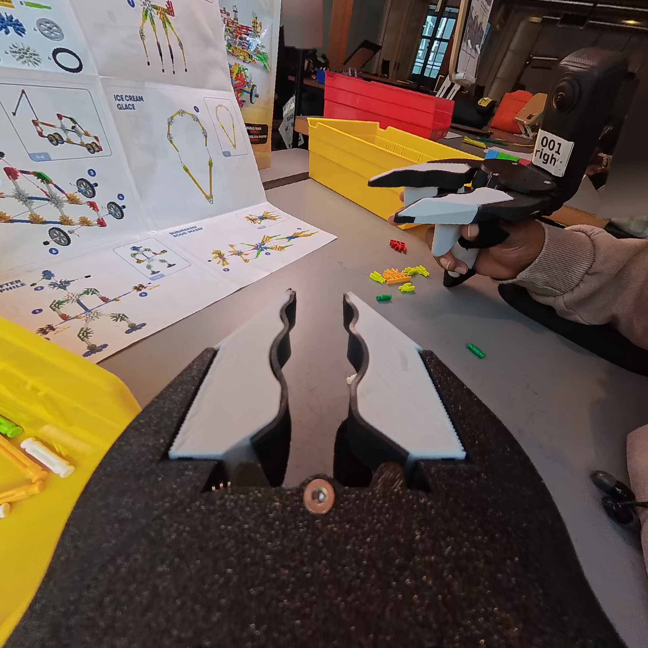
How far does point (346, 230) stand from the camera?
1.426 feet

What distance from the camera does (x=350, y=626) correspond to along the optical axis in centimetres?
3.8

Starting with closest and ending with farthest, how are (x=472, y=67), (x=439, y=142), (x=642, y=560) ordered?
(x=642, y=560) → (x=439, y=142) → (x=472, y=67)

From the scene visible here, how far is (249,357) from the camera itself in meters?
0.092

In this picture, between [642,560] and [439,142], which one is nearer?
[642,560]

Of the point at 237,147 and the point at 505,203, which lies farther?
the point at 237,147

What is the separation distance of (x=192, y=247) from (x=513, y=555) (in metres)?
0.361

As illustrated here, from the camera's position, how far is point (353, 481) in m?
0.171

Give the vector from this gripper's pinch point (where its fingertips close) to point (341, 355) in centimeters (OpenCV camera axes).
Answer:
(1.5, 4.3, 9.3)

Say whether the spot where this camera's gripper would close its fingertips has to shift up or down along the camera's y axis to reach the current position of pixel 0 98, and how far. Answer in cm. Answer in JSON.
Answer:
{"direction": "up", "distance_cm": 16.1}

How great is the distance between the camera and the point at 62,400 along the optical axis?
4.20 inches

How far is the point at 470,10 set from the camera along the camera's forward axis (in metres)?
0.760

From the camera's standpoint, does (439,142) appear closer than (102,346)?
No

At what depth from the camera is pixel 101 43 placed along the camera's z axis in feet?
0.809

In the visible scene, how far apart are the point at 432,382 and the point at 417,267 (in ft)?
1.053

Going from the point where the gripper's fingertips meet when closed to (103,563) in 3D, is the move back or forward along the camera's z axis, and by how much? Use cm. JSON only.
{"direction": "back", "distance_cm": 10.6}

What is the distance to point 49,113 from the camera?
235 millimetres

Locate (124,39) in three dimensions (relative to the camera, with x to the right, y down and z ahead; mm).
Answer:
(-190, -272, 259)

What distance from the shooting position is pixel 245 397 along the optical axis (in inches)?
3.04

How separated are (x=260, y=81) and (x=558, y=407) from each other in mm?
640

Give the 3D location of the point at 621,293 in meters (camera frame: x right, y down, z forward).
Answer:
(0.316, -0.032, 0.289)

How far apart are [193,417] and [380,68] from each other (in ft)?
21.065

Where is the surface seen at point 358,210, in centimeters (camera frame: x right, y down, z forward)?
(6.5, -21.1, 50.4)

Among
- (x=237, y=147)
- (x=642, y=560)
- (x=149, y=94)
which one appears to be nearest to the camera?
(x=642, y=560)

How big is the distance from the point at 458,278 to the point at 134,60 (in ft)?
1.375

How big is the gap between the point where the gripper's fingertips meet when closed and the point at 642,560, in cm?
25.0

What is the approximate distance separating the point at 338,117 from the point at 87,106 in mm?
599
